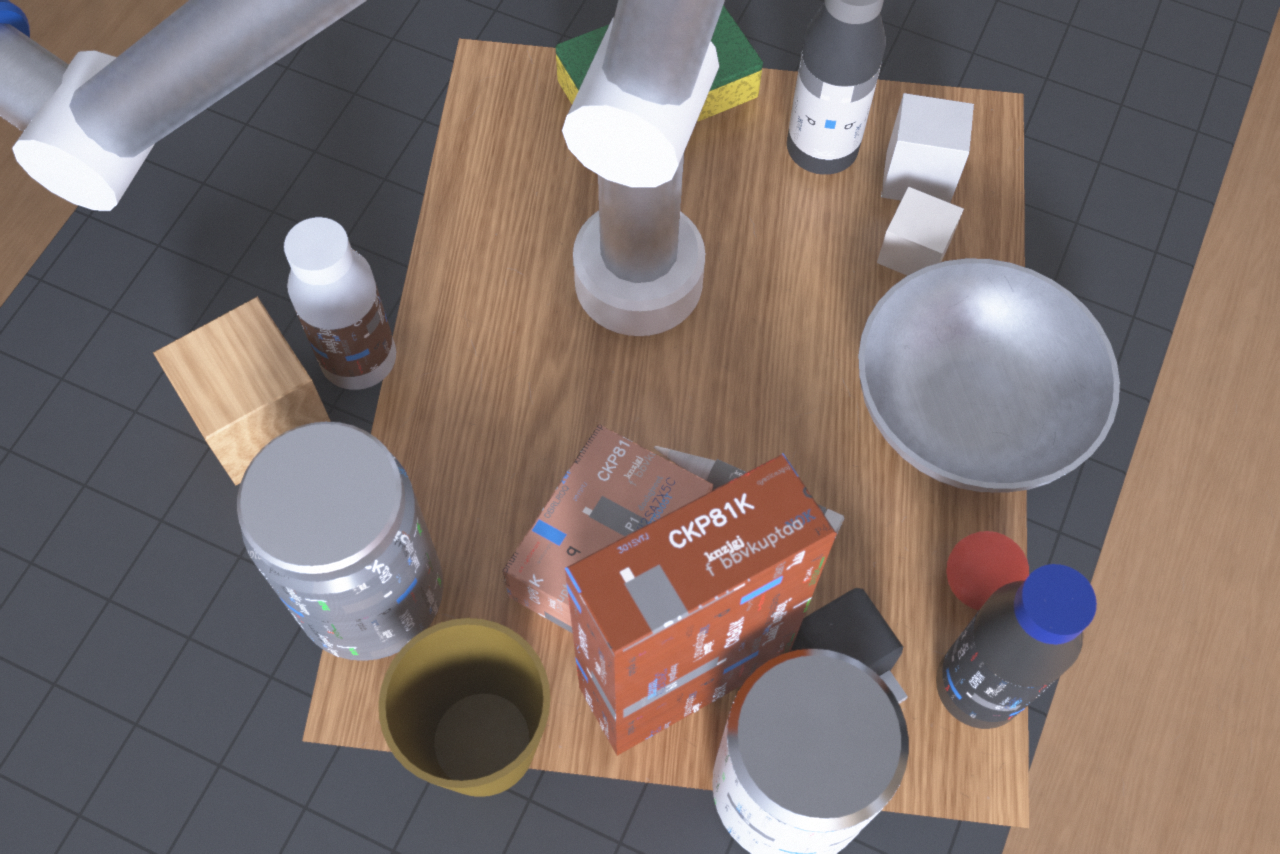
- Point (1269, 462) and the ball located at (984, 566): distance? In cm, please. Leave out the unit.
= 128.6
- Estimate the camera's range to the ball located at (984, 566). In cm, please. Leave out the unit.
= 65.3
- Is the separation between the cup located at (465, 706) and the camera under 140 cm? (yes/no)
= yes
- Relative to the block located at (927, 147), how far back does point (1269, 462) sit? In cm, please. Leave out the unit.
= 101.7
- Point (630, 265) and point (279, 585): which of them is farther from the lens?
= point (630, 265)
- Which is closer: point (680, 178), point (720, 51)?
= point (680, 178)
